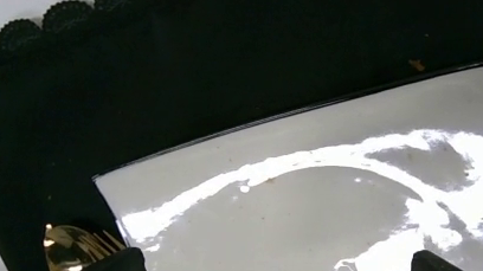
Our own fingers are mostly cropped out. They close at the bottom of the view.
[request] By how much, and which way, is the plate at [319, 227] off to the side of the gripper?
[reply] Right 19 mm.
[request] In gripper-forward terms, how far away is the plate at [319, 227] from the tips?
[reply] 69 mm.
